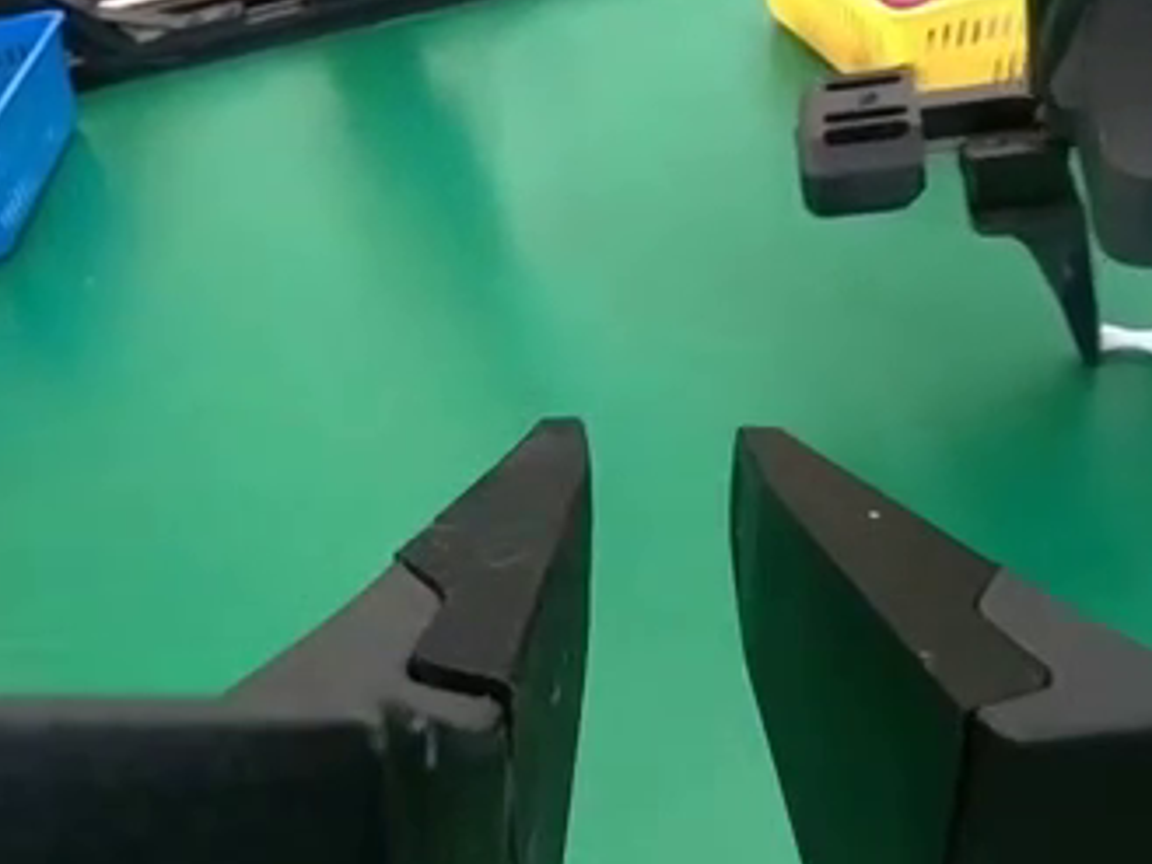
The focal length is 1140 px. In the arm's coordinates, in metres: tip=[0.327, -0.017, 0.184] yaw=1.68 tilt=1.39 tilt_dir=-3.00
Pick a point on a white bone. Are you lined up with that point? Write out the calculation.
White bone: at (1139, 344)
Going straight down, the gripper lands: below the picture
Offset right in the picture ≈ 0.142 m
Offset up in the picture ≈ 0.203 m
Picture right, in the arm's axes = (cos(yaw), sin(yaw)) = (cos(1.68), sin(1.68)) = (-0.109, 0.994)
Picture up, in the arm's axes = (-sin(yaw), cos(yaw)) = (-0.994, -0.109)
Move = offset right * picture right + offset up * picture up = 0.142 * (-0.109, 0.994) + 0.203 * (-0.994, -0.109) = (-0.217, 0.119) m
Goal = tip + move = (0.327, -0.017) + (-0.217, 0.119) = (0.110, 0.102) m
Length of the move = sqrt((-0.217)^2 + 0.119^2) = 0.247 m
Lined up (within 0.02 m)? 0.247 >= 0.02, so no
